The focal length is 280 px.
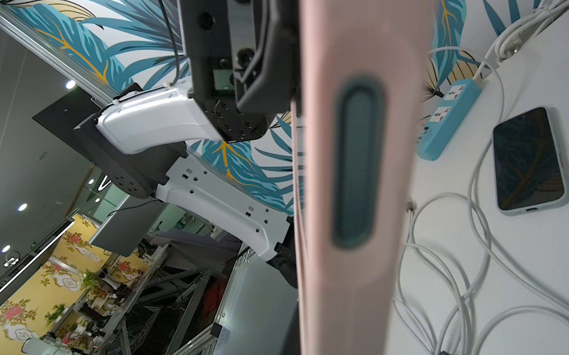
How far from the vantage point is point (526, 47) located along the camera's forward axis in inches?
17.04

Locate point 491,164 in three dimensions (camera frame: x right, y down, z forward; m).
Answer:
(0.303, -0.017, 0.378)

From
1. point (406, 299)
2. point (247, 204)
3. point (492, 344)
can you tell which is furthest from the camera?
point (247, 204)

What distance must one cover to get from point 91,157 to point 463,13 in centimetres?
66.7

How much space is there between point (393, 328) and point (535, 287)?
0.179m

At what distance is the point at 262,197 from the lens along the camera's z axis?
2.872 ft

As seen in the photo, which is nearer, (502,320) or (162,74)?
(502,320)

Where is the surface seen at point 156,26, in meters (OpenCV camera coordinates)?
(-0.276, -0.312, 0.639)

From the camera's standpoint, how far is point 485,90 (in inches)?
18.33

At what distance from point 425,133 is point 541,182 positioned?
224mm

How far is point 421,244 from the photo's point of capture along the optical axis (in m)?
0.412

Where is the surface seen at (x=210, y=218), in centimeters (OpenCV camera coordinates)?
(-10.7, 5.5, 44.8)

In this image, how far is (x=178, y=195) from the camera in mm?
429

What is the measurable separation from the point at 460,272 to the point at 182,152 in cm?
40.8

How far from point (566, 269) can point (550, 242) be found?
0.098ft

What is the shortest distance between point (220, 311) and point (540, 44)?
3.290 ft

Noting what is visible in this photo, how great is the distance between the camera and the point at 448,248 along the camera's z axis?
36.9 centimetres

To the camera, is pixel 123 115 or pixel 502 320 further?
pixel 123 115

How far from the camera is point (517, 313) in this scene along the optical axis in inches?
10.43

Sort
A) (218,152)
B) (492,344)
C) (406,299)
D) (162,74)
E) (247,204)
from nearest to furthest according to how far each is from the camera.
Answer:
(492,344) → (406,299) → (247,204) → (162,74) → (218,152)

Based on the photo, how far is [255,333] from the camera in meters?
0.686

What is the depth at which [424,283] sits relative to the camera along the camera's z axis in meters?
0.374

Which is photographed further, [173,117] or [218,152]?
[218,152]
